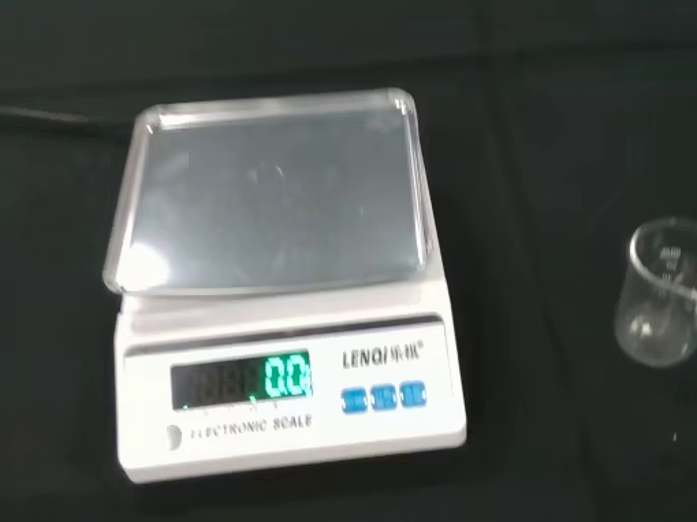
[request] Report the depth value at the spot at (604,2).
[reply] approx. 0.729 m
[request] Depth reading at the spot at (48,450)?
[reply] approx. 0.484 m
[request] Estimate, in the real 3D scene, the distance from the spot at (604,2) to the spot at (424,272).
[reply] approx. 0.392 m
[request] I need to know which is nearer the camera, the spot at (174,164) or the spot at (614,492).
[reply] the spot at (614,492)
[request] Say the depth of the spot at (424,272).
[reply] approx. 0.473 m
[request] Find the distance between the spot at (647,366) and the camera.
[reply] approx. 0.490 m
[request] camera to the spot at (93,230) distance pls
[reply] approx. 0.591 m
